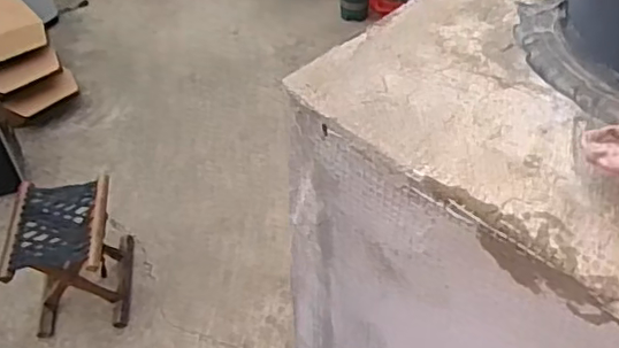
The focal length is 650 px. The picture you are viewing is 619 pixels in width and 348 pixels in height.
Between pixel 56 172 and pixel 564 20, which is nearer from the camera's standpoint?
pixel 564 20

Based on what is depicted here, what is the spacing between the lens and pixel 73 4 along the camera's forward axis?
260.2 cm

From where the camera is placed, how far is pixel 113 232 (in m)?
1.840

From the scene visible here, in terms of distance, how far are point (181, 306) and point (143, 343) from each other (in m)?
0.132

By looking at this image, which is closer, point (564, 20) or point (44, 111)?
point (564, 20)

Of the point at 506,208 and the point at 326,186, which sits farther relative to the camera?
the point at 326,186

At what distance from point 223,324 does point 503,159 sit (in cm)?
140.7

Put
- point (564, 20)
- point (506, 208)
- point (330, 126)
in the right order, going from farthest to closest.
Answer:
point (564, 20), point (330, 126), point (506, 208)

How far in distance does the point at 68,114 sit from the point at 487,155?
209.4 centimetres

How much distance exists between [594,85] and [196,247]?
1.567 metres

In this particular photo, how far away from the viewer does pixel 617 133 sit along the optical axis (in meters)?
0.305

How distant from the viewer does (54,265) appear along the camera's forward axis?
1560mm

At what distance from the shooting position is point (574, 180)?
0.326m

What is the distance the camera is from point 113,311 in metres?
1.683

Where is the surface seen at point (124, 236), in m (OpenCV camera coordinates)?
(-0.513, 0.176, 1.845)

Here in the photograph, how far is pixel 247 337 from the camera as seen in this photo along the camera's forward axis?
161.8cm

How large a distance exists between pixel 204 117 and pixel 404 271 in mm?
1875

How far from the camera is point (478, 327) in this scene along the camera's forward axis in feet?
1.208

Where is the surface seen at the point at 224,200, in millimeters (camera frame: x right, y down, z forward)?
(-247, 80, 1935)

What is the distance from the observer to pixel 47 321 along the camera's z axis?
1.654 m

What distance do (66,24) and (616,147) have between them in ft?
8.183

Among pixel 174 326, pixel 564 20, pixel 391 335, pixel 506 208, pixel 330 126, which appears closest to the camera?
pixel 506 208

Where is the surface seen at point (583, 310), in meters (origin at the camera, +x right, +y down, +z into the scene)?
(0.129, 0.064, 0.296)
